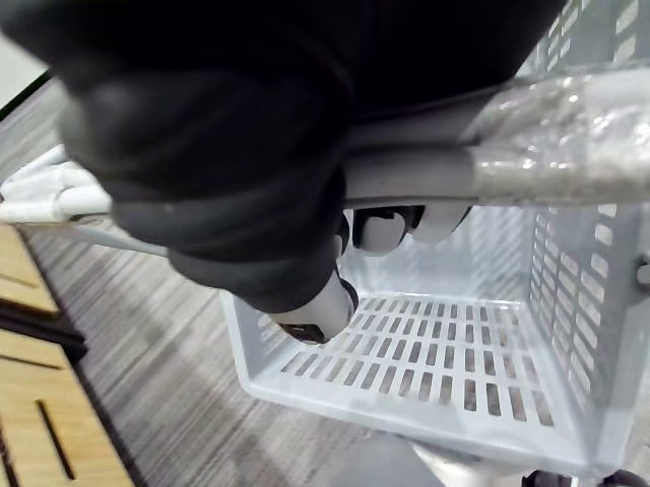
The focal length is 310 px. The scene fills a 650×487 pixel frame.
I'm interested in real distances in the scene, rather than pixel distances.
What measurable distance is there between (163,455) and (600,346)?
896mm

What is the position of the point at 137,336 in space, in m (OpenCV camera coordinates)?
(-0.525, 0.237, 0.899)

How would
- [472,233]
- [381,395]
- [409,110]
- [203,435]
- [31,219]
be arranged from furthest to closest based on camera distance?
[203,435] > [472,233] > [381,395] > [31,219] > [409,110]

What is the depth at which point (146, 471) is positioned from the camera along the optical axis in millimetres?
738

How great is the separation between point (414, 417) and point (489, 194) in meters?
0.204

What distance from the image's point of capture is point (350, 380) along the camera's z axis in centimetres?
26.1

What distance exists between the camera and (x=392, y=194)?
0.234 ft

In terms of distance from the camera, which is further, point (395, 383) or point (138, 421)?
point (138, 421)

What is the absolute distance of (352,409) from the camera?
0.767ft

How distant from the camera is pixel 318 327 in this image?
0.319 ft

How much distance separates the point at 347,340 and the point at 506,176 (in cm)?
28.6

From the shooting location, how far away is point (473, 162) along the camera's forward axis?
0.063 m

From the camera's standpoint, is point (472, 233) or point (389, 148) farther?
point (472, 233)

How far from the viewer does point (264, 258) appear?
6.3cm

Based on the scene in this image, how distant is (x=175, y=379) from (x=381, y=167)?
913 millimetres

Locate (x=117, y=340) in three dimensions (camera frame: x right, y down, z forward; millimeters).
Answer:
(-593, 253, 912)

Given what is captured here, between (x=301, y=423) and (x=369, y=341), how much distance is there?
461 mm

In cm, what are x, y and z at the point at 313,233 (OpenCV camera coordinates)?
(-0.1, -0.5, 6.4)

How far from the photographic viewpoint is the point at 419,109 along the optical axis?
0.065 meters

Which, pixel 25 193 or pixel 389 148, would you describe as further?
pixel 25 193

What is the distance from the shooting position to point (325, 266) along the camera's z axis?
0.245 ft

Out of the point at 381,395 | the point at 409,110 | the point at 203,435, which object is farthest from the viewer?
the point at 203,435

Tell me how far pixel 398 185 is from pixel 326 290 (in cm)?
3.5
